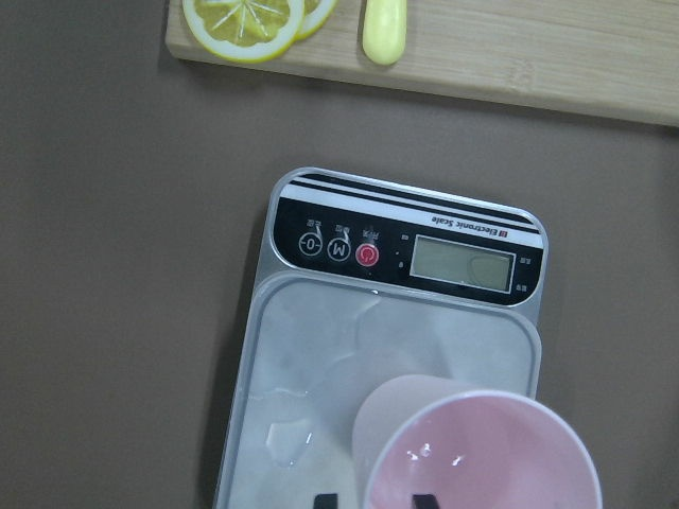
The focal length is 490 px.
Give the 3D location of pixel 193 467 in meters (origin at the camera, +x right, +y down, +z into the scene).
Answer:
(-0.077, 0.110, 0.258)

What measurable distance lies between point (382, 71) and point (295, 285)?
121 mm

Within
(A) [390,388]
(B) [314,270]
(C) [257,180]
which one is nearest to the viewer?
(A) [390,388]

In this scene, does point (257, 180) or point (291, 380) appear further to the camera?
point (257, 180)

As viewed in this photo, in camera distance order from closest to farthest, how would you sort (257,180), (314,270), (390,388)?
(390,388) < (314,270) < (257,180)

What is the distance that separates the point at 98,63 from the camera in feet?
0.848

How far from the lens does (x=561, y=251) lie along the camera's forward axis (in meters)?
0.284

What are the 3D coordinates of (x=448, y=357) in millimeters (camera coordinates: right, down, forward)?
(52, 48, 236)

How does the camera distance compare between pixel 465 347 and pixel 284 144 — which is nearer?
pixel 465 347

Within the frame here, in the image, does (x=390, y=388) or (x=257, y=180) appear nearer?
(x=390, y=388)

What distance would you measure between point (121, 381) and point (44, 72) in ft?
0.543

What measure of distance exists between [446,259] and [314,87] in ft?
0.386

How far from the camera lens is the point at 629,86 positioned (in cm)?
27.3

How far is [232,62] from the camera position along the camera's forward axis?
25.2cm

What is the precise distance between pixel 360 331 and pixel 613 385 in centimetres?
16.3

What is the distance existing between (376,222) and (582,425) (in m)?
0.170

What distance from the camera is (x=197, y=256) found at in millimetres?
262

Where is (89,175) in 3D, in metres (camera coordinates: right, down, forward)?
(-0.130, -0.043, 0.257)

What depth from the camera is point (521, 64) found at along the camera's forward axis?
0.873 feet

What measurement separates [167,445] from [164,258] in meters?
0.098

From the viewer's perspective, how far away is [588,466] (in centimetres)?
16.1

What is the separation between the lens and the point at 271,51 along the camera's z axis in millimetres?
244

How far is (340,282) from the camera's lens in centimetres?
23.2
